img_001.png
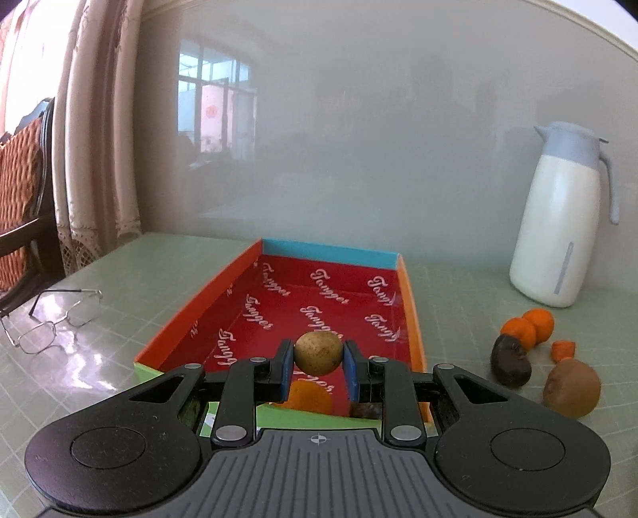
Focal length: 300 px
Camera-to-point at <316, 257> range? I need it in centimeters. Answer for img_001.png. 35.0 centimeters
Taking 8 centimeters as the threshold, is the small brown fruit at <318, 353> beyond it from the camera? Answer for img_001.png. yes
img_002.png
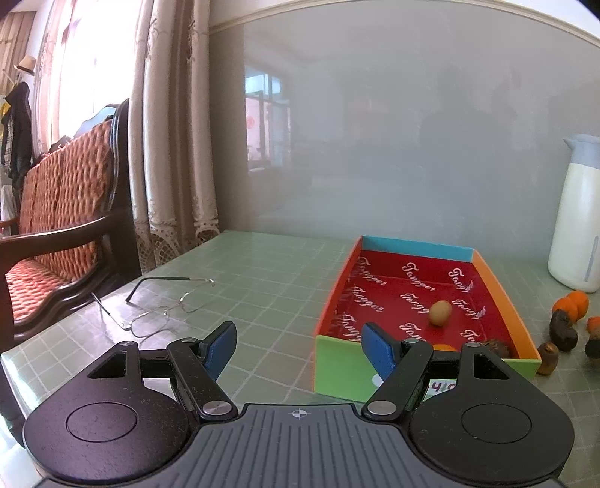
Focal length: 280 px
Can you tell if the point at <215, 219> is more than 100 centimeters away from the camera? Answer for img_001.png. no
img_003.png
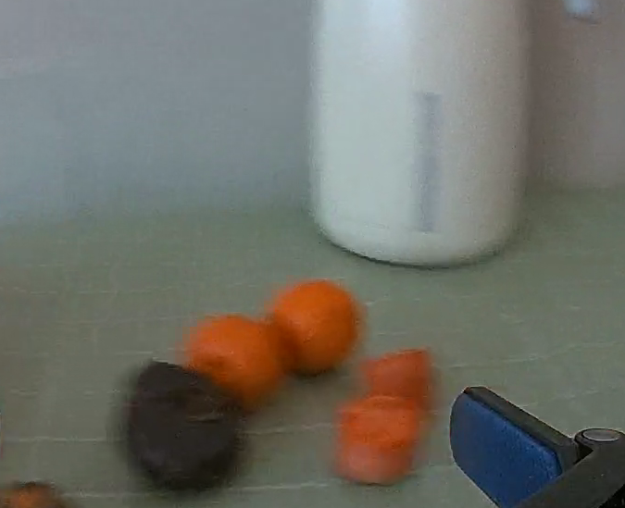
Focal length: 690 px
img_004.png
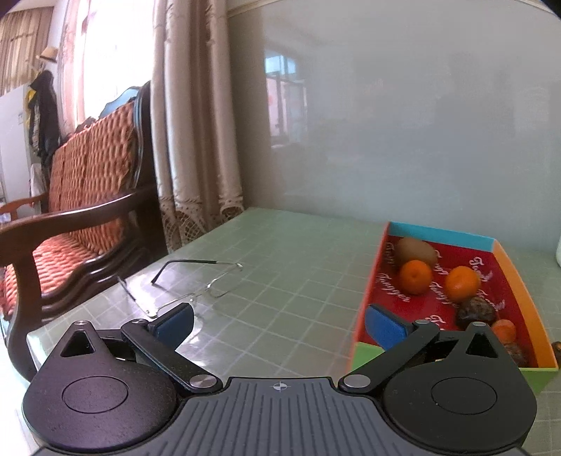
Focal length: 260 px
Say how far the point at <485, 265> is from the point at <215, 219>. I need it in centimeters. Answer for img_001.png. 51.0 centimeters
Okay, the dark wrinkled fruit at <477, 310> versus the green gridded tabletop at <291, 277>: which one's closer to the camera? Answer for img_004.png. the dark wrinkled fruit
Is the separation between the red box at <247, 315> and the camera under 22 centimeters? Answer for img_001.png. no
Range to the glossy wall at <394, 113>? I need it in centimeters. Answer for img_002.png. 45.5 centimeters
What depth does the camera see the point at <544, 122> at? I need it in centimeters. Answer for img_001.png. 34.3 centimeters
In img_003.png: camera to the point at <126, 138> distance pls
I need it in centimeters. 47.7 centimeters
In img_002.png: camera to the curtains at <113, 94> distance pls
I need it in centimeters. 82.6 centimeters
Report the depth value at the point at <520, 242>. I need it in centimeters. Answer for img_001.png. 37.0 centimeters
